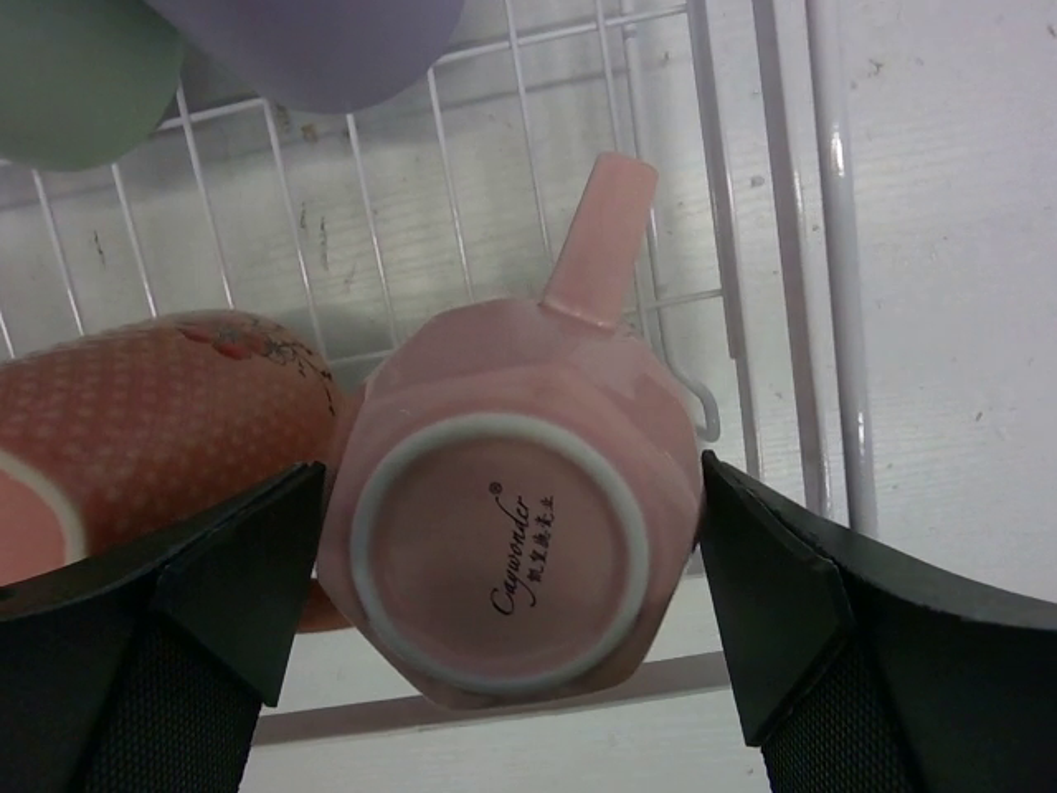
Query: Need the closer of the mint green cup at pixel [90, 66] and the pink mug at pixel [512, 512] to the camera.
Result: The pink mug.
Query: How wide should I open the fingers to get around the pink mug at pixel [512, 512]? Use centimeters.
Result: 6.0 cm.
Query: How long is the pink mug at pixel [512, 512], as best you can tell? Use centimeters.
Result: 11.5 cm.
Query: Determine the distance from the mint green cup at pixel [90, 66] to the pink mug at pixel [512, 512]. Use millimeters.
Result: 168 mm.
